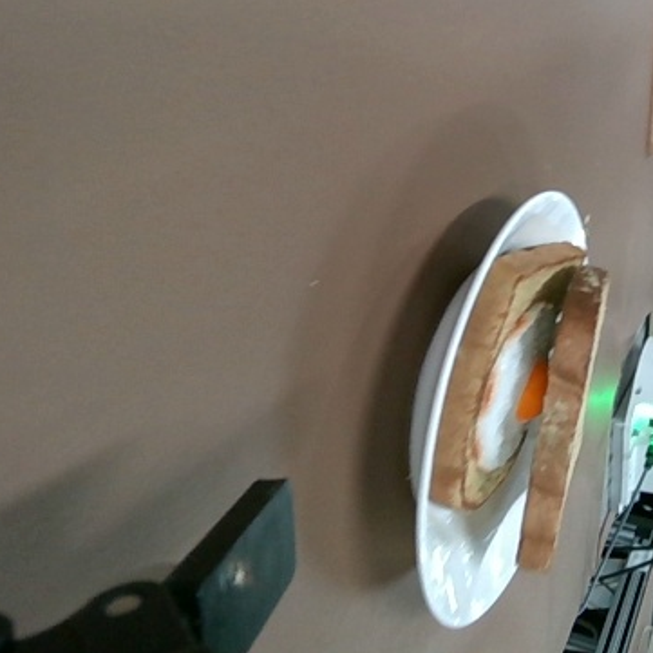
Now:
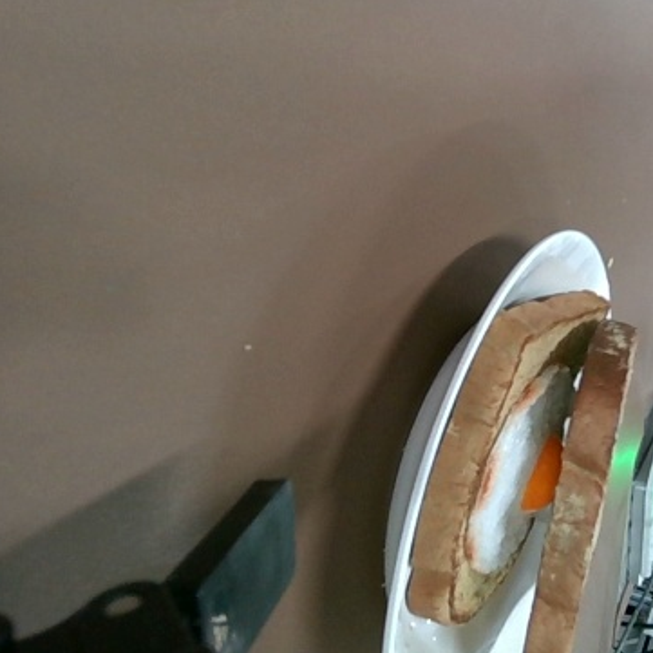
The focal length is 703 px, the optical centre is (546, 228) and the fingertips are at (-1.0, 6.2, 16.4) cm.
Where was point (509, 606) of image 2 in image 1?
[508, 502]
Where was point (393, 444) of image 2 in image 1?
[413, 367]
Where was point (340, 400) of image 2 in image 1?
[372, 333]
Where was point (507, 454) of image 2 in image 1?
[504, 372]
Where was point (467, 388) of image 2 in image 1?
[472, 319]
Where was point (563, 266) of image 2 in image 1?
[545, 221]
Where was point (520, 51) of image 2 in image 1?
[505, 37]
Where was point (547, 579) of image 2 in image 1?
[538, 471]
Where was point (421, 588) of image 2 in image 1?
[439, 480]
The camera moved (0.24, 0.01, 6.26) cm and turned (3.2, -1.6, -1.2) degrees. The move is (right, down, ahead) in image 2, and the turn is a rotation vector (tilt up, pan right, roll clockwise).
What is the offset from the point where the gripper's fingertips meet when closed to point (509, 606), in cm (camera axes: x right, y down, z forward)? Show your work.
Same point in image 1: (508, 502)
Lens distortion: small
With the camera's turn undone = (508, 502) rotated by (-3.2, 1.6, 1.2) degrees = (521, 547)
Parallax in y = 547 - 606 = -59 px
Pixels from centre = 547 - 228 = 319 px
Depth = (focal length * move down - pixels from centre * move ahead) / parallax = (703 * 0.01 - 319 * 6.26) / (-59) = (7.03 - 1996.94) / (-59) = -1989.91 / (-59) = 33.7 cm
Right of the camera ~ -1.8 cm
Down from the camera ~ 18.3 cm
From the fingertips = (right, down, depth) - fingertips = (-1.8, 18.3, 33.7) - (-1.0, 6.2, 16.4) = (-0.8, 12.1, 17.3) cm
Between the fingers? no
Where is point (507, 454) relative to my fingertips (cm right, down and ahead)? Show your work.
Same point in image 1: (504, 372)
Lens distortion: small
With the camera's turn undone = (504, 372) rotated by (-3.2, 1.6, 1.2) degrees = (520, 412)
Parallax in y = 412 - 454 = -42 px
Pixels from centre = 412 - 228 = 184 px
Depth = (focal length * move down - pixels from centre * move ahead) / parallax = (703 * 0.01 - 184 * 6.26) / (-42) = (7.03 - 1151.84) / (-42) = -1144.81 / (-42) = 27.3 cm
Right of the camera = (x - centre x) * depth / focal length = (507 - 546) * 27.3 / 703 = -1.5 cm
Down from the camera = (y - centre y) * depth / focal length = (454 - 228) * 27.3 / 703 = 8.8 cm
From the fingertips = (right, down, depth) - fingertips = (-1.5, 8.8, 27.3) - (-1.0, 6.2, 16.4) = (-0.5, 2.6, 10.9) cm
Between the fingers? no
